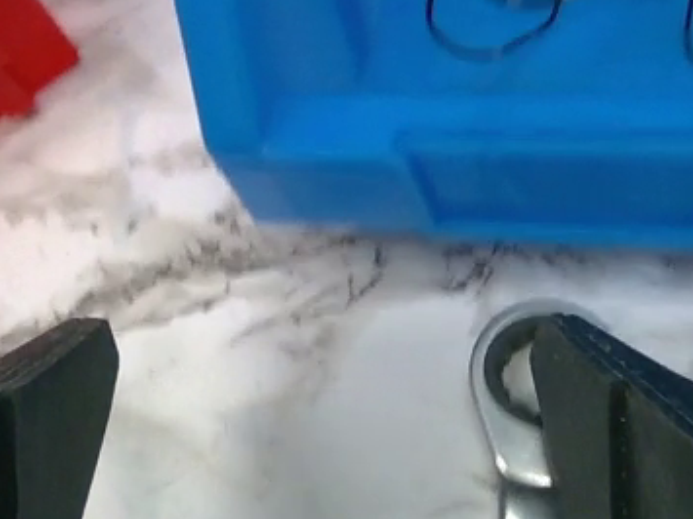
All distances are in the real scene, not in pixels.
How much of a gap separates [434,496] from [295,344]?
0.165ft

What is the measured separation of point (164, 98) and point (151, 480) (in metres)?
0.12

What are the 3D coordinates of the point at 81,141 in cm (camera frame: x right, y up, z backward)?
(-8.3, 3.7, -24.0)

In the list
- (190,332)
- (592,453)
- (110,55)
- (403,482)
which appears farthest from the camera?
(110,55)

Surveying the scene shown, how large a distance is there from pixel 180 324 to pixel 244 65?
8.2 cm

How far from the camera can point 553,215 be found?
160 millimetres

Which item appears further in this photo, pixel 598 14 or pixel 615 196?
pixel 598 14

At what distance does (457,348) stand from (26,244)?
0.430 ft

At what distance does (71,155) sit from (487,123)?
14.7 cm

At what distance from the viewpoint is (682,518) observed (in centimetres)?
8.7

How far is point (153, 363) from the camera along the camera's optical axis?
0.20 m

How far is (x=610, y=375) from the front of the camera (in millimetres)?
111

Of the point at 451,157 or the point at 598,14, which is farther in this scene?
the point at 598,14

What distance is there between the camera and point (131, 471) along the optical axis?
18.8 centimetres

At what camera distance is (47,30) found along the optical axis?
239 millimetres

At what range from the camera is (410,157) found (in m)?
0.15

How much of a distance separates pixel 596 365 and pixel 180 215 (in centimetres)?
13.6

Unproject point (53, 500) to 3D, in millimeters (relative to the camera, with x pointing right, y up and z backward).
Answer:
(-46, -38, -121)

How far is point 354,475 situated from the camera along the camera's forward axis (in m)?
0.17

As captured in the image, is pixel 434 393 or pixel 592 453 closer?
pixel 592 453

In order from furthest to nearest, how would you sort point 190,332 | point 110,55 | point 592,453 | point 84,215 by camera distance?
point 110,55, point 84,215, point 190,332, point 592,453

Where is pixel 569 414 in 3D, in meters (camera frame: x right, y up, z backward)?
(0.038, -0.027, -0.133)

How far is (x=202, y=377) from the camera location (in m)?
0.19
